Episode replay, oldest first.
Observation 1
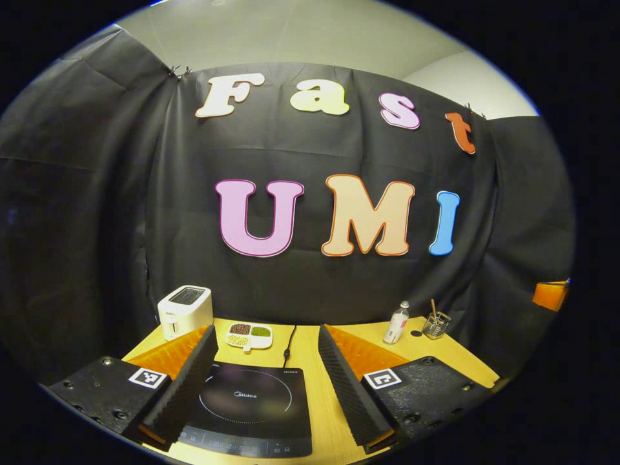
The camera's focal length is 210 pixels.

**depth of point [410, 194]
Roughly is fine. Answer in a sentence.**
Seen from the camera, point [410, 194] lies at a depth of 28in.

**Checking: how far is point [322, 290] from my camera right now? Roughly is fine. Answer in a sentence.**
The distance between the lens and point [322, 290] is 28in.

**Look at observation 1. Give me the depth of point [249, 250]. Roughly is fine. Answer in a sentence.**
Along the camera's viewing axis, point [249, 250] is 26in out.

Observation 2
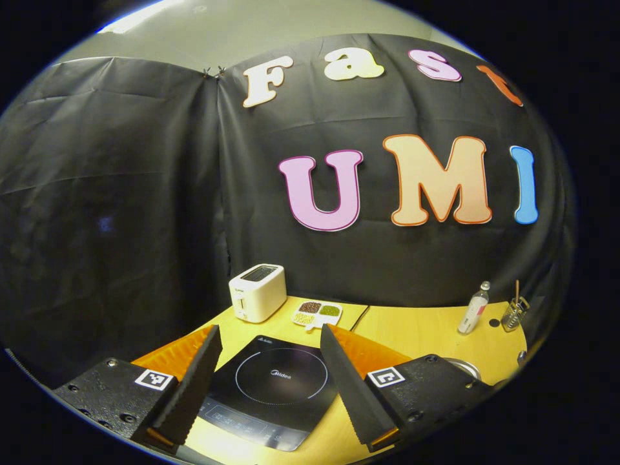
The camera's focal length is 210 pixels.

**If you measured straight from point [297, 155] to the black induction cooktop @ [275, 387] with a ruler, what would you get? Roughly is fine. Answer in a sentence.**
A string stretched from point [297, 155] to the black induction cooktop @ [275, 387] would measure 29in.

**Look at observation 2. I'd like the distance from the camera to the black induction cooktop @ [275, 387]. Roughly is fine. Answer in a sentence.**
The distance from the camera to the black induction cooktop @ [275, 387] comes out to 11in.

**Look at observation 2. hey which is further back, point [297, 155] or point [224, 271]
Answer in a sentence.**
Comparing point [224, 271] and point [297, 155], the more distant object is point [224, 271].

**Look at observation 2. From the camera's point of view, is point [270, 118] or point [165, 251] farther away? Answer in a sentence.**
Looking at point [165, 251] and point [270, 118], the one further back is point [270, 118].

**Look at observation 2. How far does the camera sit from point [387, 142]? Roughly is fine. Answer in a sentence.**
Point [387, 142] sits 21in from the camera.

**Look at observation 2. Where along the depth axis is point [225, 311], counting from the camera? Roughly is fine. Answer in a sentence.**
From the lens, point [225, 311] is about 26in away.

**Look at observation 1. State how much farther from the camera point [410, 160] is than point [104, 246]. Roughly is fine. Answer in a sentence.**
The depth gap between point [104, 246] and the farther point [410, 160] is 13in.

